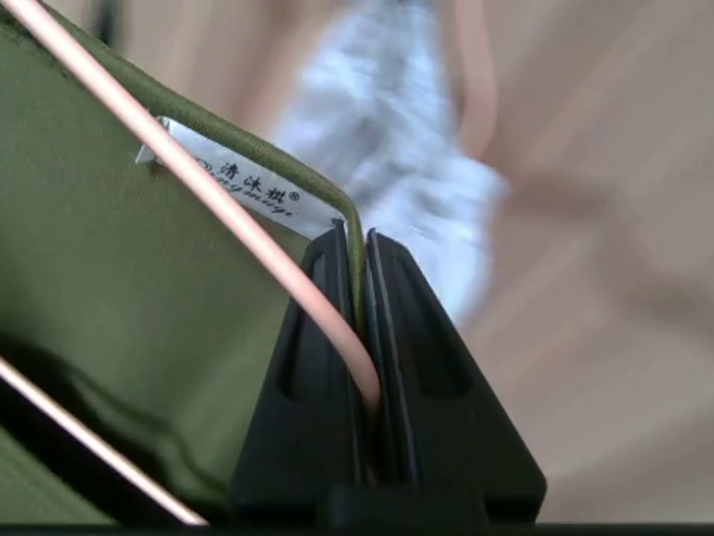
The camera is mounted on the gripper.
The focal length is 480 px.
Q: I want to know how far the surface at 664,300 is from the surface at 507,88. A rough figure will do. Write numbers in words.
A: thirty-one centimetres
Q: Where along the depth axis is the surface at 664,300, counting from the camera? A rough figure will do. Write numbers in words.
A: sixty centimetres
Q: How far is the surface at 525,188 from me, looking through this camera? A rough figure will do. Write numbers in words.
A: sixty-one centimetres
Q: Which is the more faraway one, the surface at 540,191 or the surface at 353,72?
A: the surface at 540,191
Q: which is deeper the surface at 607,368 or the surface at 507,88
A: the surface at 607,368
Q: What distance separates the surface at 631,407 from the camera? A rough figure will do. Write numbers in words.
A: sixty-eight centimetres
